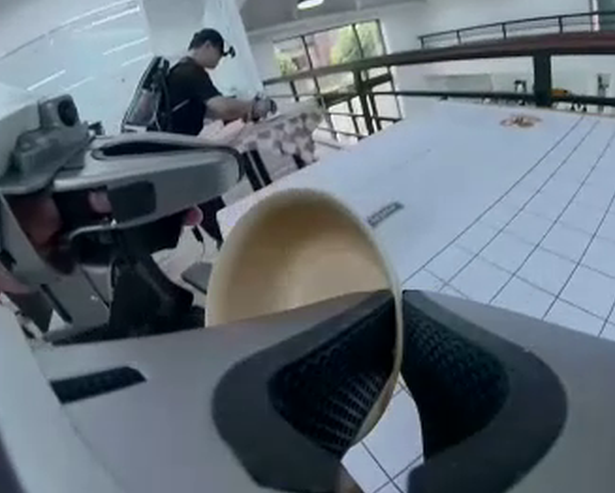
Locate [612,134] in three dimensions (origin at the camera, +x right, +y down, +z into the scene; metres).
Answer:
(0.731, -0.223, 0.395)

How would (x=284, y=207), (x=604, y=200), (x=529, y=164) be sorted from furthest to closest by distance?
1. (x=529, y=164)
2. (x=604, y=200)
3. (x=284, y=207)

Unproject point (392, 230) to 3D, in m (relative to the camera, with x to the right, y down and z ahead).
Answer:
(0.157, -0.026, 0.528)

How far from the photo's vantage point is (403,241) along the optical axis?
0.491 m

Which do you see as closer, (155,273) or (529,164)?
(529,164)

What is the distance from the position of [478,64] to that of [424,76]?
1.420 meters

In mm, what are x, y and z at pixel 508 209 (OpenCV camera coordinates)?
(352, -47, 422)

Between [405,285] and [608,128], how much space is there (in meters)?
0.685

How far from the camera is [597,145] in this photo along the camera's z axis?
40.2cm

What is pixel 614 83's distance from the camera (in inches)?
73.12

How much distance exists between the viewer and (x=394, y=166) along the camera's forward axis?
718 mm

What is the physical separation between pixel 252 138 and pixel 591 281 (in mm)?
1709

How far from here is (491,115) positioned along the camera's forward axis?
0.727m

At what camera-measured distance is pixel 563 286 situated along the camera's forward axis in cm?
28.1

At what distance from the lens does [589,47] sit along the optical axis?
1.396ft

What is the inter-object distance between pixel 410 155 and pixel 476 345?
75.9 centimetres

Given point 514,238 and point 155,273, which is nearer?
point 514,238

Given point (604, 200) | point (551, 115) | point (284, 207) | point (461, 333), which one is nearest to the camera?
point (461, 333)

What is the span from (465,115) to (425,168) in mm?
392

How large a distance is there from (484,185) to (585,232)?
0.775 feet

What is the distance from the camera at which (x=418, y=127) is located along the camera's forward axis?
0.877 m

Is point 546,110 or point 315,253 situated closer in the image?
point 315,253

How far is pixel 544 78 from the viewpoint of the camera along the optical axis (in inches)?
25.26
